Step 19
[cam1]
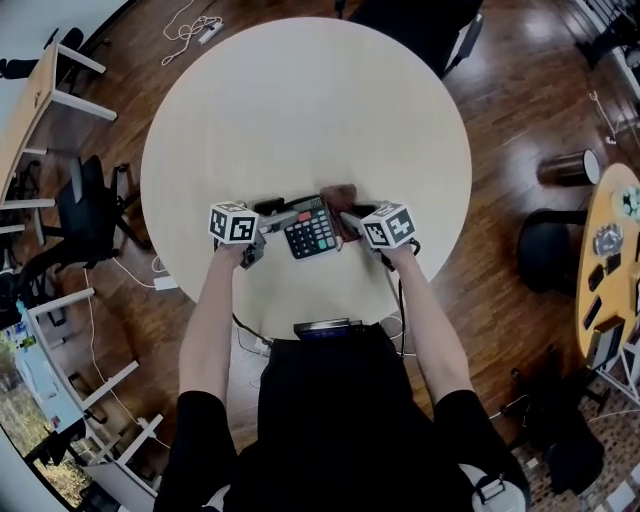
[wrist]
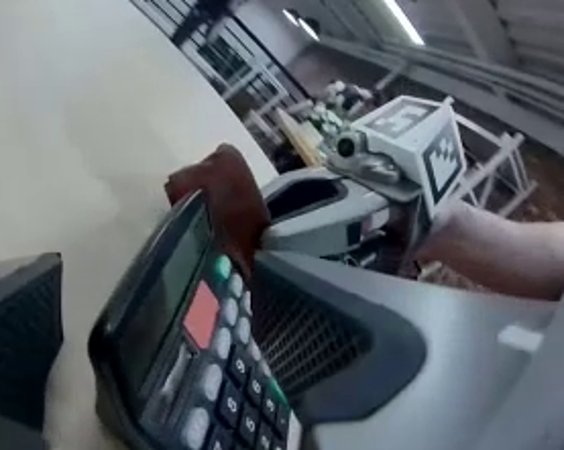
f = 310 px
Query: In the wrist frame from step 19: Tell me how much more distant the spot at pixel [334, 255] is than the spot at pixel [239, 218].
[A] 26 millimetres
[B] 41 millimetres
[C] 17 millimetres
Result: B
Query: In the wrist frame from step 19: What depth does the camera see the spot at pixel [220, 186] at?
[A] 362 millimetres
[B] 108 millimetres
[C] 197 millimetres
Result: C
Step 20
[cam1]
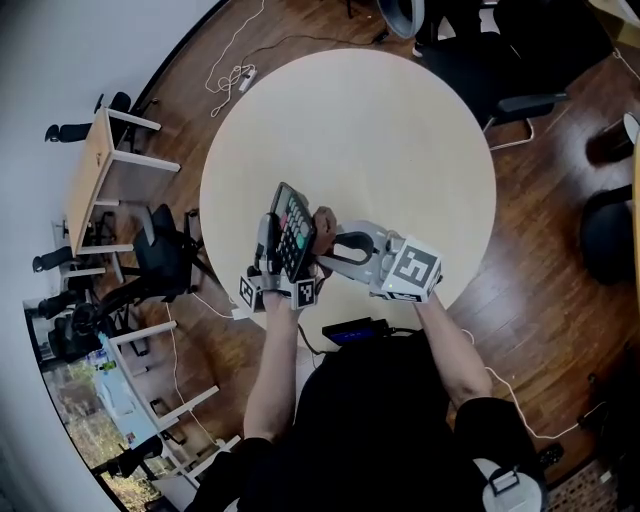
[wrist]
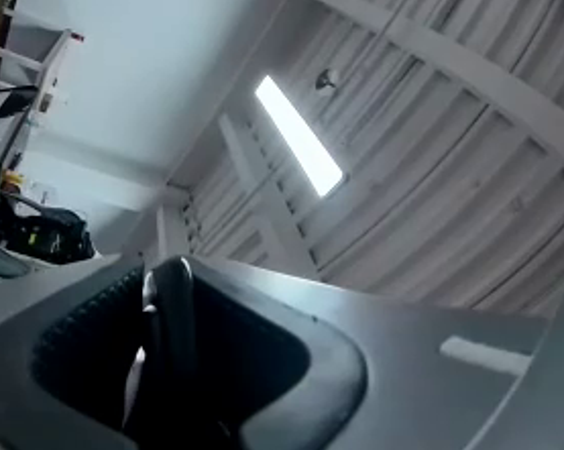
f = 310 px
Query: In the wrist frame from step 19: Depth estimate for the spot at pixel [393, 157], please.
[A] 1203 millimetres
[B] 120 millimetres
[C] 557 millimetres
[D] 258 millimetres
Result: D
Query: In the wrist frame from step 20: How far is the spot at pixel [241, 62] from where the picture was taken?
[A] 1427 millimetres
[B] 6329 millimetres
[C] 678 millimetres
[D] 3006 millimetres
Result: D
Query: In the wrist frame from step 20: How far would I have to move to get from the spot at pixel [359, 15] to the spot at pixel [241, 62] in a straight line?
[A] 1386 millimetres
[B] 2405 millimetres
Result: A
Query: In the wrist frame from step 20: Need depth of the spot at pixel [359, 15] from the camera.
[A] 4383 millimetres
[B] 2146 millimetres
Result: B
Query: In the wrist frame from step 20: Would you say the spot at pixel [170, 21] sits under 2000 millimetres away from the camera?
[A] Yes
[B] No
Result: B
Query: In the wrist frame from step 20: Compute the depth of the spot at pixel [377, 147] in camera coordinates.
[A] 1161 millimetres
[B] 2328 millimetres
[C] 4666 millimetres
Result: B
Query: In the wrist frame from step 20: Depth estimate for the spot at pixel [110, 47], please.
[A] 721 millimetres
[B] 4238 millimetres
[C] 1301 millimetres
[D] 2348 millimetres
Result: D
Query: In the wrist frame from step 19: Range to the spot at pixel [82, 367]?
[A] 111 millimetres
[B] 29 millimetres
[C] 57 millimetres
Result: A
